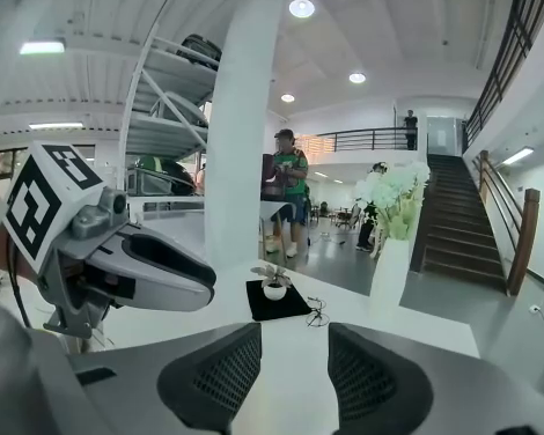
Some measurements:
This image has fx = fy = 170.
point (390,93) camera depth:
444.6 centimeters
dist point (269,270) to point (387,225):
31.0 centimeters
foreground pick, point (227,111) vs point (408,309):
point (408,309)
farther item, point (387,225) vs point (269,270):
point (269,270)
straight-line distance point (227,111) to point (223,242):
69.8 centimeters
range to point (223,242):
95.0 centimeters
